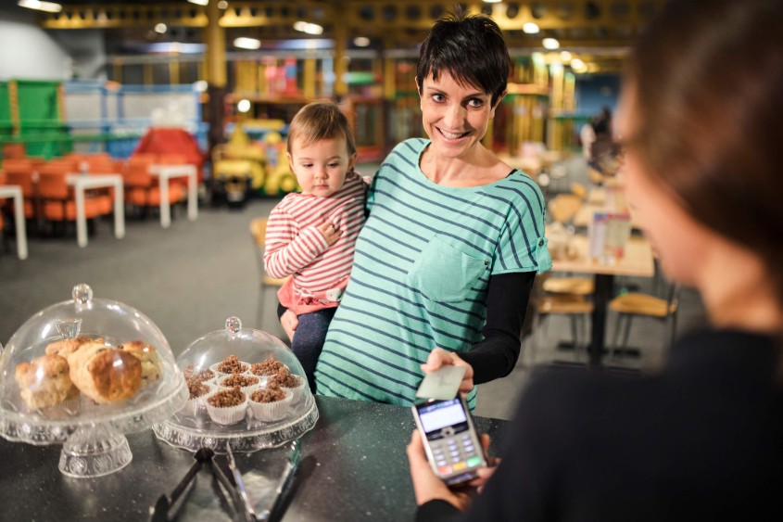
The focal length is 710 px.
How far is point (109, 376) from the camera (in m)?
1.290
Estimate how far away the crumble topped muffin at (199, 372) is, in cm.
156.9
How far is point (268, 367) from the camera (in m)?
1.604
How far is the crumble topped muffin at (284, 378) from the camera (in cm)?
156.4
